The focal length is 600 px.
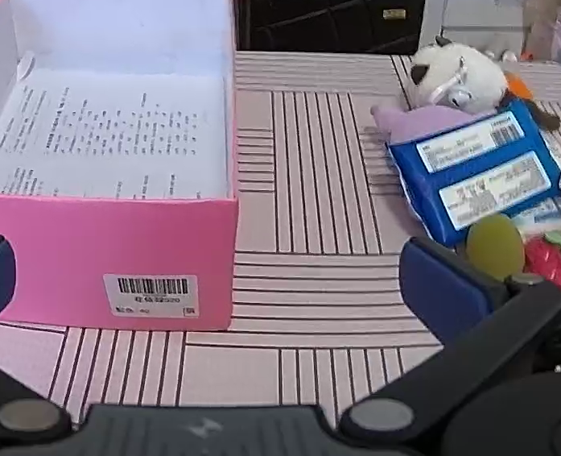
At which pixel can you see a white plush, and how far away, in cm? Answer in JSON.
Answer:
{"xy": [456, 76], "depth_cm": 47.3}

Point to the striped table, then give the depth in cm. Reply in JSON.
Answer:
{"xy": [303, 185], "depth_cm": 45.9}

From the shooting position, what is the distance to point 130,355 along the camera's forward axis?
13.41 inches

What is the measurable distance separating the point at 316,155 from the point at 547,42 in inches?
44.97

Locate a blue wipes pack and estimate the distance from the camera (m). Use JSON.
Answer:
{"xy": [472, 169], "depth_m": 0.419}

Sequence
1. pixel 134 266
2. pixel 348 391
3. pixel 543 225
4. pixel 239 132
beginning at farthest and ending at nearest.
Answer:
1. pixel 239 132
2. pixel 543 225
3. pixel 348 391
4. pixel 134 266

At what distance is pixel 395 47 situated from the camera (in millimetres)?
1143

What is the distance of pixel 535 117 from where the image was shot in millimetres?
487

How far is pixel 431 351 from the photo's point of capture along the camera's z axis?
1.176 feet

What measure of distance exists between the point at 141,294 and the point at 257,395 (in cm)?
8.6

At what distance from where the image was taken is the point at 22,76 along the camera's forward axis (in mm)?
517

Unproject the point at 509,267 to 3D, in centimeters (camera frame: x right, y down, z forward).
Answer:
(15.1, 3.1, 38.0)

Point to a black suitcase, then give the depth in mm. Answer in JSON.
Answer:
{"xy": [332, 4], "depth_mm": 1057}

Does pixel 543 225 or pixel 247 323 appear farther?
pixel 543 225

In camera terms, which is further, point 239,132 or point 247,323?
point 239,132

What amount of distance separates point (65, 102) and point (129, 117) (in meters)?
0.07

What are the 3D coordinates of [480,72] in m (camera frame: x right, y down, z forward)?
(0.172, -0.124, 0.479)

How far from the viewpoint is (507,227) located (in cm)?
39.1

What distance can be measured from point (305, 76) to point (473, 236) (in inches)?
10.12

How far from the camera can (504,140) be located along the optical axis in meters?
0.43

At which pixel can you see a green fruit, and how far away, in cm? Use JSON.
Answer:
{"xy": [494, 246], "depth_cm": 38.5}

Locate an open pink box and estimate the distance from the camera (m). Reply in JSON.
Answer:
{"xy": [70, 225], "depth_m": 0.282}

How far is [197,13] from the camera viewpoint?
0.50m
